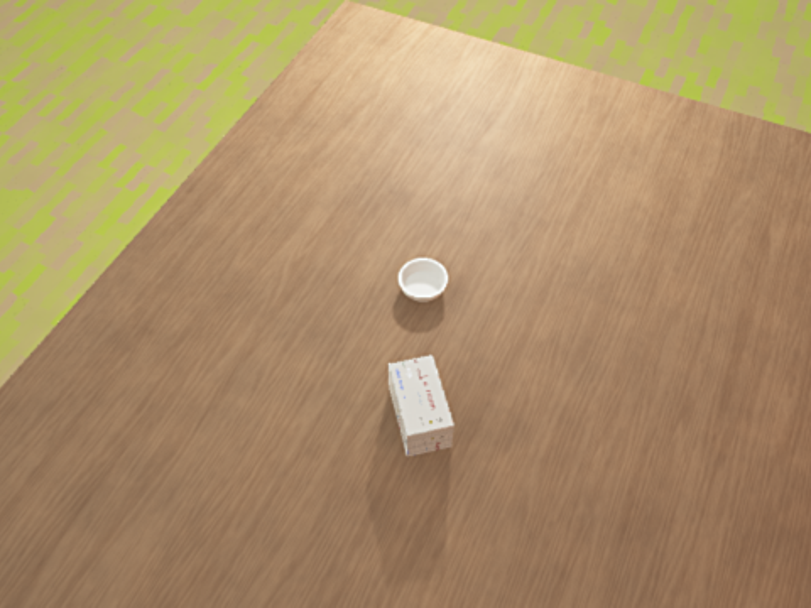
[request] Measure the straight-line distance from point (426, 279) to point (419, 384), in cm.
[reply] 16 centimetres
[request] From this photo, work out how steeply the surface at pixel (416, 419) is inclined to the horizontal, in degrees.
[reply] 0 degrees
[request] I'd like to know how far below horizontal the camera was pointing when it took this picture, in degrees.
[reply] 56 degrees
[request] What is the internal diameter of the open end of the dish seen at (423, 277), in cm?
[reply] 5 centimetres
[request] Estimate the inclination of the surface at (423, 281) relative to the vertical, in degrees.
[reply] 89 degrees
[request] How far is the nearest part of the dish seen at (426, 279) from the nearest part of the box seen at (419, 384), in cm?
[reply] 9 centimetres
